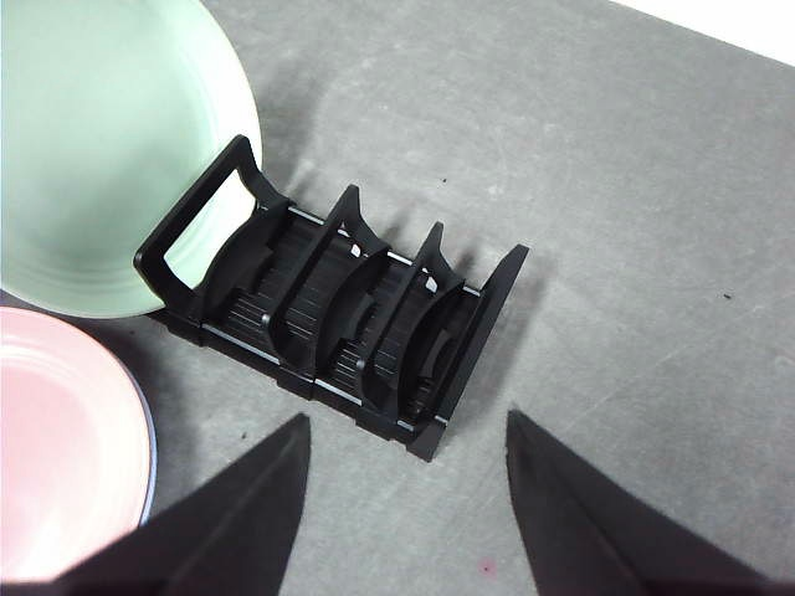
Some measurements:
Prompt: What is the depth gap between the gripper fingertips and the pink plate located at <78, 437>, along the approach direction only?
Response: 6.4in

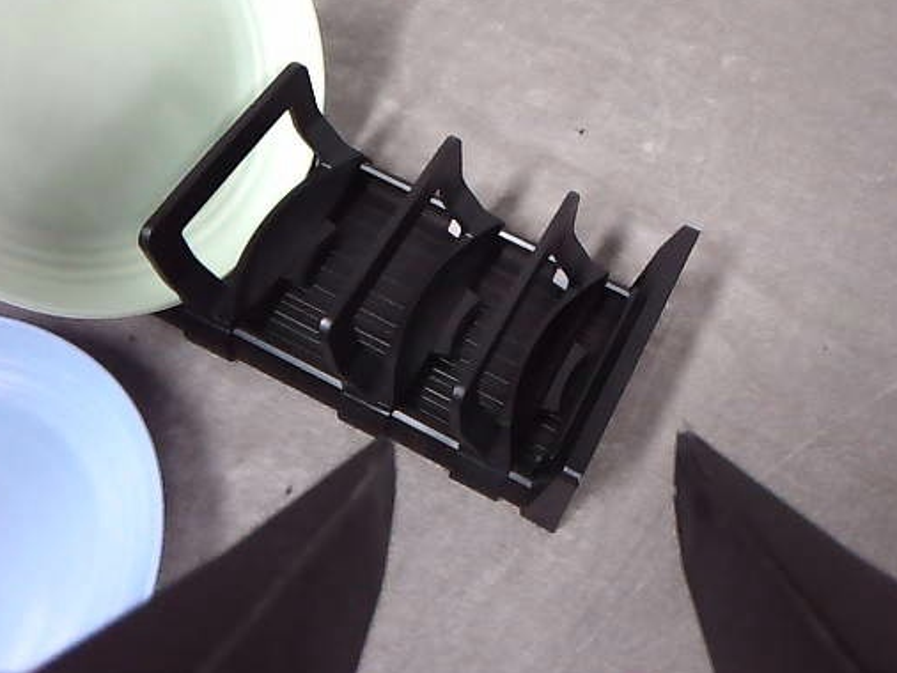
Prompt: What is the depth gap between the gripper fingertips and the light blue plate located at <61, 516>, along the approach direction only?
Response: 5.9in

